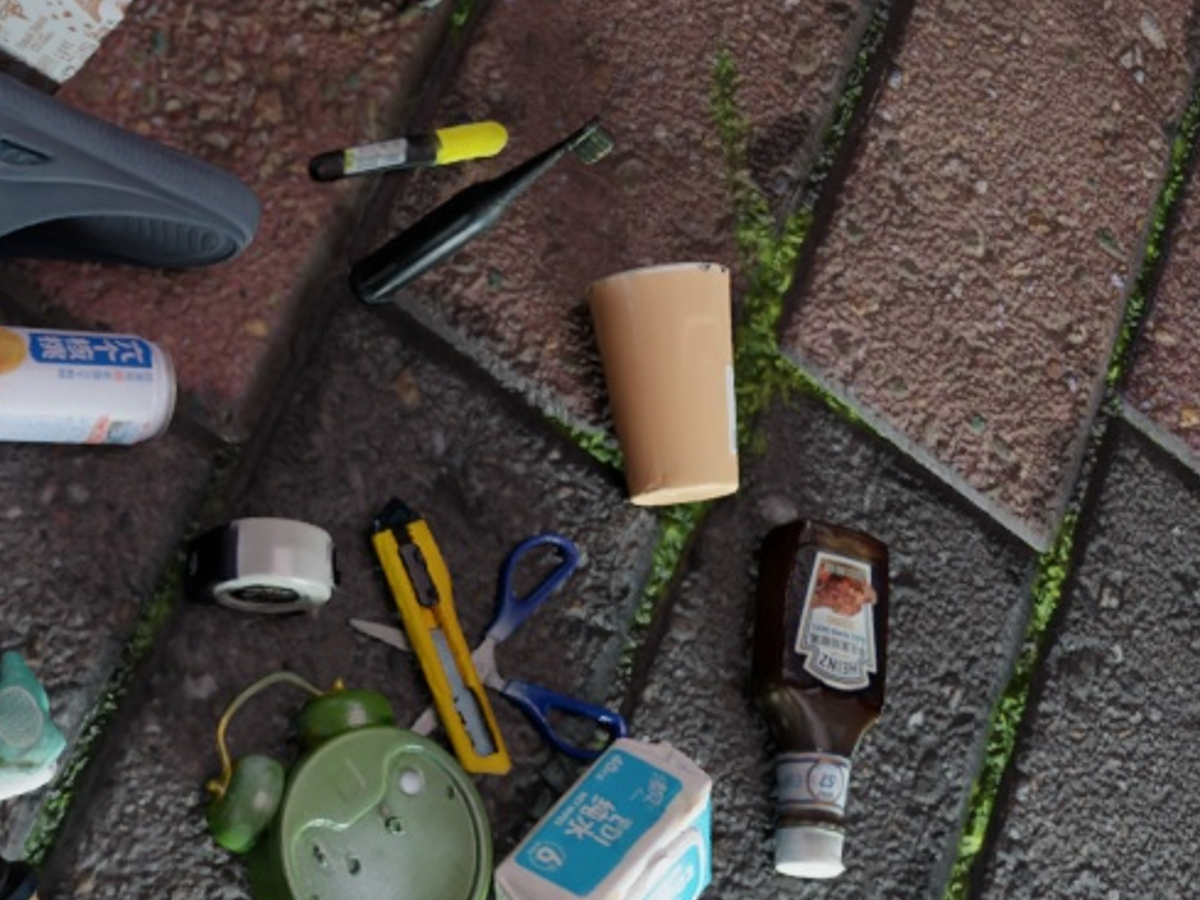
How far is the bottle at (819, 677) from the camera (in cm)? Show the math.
Edge pixels: (823, 521), (812, 879)
Real span ≈ 19.9 cm
Apparent span = √((823 - 812)² + (879 - 521)²) = 358 px
Focal length ≈ 2250 px
Depth = focal length · real span / apparent span = 2250 · 19.9 / 358 = 125.1 cm
